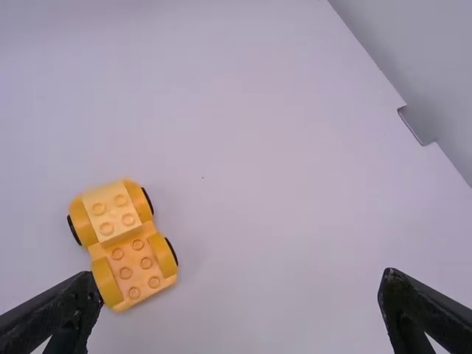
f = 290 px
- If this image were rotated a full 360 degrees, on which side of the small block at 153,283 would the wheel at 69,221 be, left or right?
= left
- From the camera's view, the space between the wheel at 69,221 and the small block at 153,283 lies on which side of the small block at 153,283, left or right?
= left
